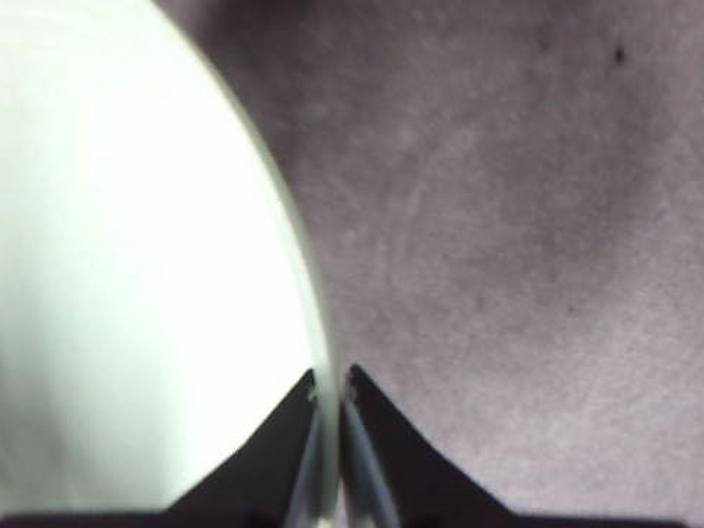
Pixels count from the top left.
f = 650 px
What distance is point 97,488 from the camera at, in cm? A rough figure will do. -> 18
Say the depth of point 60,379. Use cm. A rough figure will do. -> 18
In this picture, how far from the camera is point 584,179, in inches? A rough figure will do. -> 9
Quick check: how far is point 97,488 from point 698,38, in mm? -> 226
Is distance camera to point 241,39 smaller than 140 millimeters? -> no
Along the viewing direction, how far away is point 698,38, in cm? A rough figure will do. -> 21
